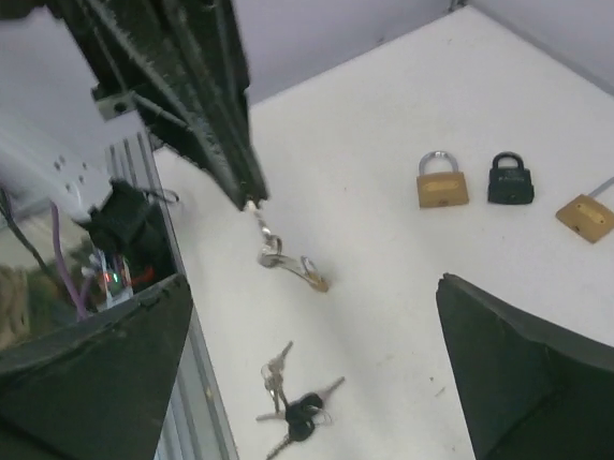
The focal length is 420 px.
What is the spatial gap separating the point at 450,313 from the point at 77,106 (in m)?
0.829

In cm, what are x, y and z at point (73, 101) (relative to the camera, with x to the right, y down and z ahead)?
(-42.0, -23.2, 76.0)

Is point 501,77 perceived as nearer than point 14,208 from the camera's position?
Yes

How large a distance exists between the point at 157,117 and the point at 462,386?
17.2cm

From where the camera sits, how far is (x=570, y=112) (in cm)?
62.5

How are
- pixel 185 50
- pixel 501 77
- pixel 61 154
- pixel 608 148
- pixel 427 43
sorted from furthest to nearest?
pixel 427 43, pixel 501 77, pixel 608 148, pixel 61 154, pixel 185 50

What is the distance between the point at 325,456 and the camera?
0.444m

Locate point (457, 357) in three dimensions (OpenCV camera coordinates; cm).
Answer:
(4.6, 3.9, 12.6)

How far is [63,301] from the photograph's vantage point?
0.984 m

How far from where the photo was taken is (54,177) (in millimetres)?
492

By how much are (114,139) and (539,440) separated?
2.981ft

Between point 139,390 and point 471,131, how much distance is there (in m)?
0.654

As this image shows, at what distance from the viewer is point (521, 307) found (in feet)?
1.578

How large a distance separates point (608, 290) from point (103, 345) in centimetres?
54.7

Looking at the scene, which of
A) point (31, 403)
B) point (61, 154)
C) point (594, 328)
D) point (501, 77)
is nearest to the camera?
point (31, 403)

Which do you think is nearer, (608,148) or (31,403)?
(31,403)

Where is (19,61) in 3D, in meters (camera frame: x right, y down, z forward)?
(-0.462, -0.271, 0.682)

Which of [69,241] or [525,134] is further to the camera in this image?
[69,241]

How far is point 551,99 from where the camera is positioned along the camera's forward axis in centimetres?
65.0

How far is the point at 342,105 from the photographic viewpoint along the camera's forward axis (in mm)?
755

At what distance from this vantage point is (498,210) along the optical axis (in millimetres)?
560

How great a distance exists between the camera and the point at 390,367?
48.0 cm

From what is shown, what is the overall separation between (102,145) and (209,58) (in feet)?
2.574
